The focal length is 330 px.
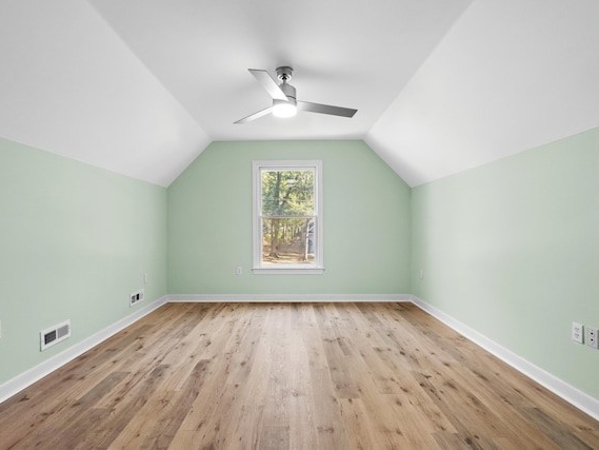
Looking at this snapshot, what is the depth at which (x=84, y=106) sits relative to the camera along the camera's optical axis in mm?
2452

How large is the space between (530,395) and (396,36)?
2.62m

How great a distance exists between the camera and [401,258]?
507cm

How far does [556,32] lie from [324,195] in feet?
11.4

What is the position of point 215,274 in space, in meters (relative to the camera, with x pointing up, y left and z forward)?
(-0.76, 1.29, 5.01)

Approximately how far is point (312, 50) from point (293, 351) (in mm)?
2540

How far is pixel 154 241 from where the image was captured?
15.0ft

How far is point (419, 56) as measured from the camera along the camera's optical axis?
257cm

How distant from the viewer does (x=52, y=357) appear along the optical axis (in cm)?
260

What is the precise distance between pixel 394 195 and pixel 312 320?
233cm

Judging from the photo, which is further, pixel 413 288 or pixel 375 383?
pixel 413 288

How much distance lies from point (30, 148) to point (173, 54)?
1261 mm

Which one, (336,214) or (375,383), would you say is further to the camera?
(336,214)

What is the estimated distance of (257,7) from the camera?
1.99 meters

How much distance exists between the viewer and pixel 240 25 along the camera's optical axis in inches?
84.7

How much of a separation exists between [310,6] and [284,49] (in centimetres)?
46

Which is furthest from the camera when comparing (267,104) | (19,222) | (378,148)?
(378,148)

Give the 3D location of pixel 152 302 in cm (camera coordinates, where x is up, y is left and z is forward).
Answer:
(-107, 203, 449)

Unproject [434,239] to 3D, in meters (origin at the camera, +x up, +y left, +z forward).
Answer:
(-0.19, -1.74, 4.32)

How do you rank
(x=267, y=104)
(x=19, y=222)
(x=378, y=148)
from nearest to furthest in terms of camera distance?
(x=19, y=222) < (x=267, y=104) < (x=378, y=148)

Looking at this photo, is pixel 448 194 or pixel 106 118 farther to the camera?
pixel 448 194

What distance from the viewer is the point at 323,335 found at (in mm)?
3495

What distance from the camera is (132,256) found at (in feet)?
13.0
